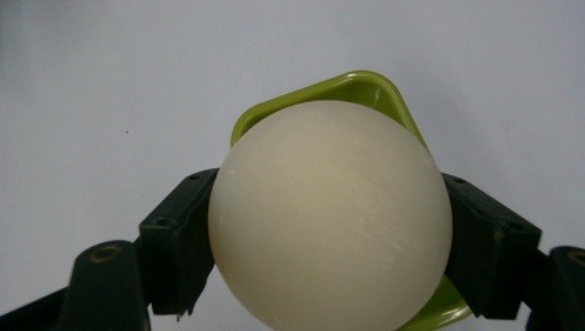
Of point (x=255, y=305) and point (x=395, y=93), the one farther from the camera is point (x=395, y=93).
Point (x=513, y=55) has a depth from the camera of twenty centimetres.
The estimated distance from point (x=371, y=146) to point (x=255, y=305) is five centimetres.
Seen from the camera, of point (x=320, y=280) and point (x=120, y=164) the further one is point (x=120, y=164).
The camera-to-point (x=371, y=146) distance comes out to seven centimetres.
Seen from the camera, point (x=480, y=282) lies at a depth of seven centimetres.
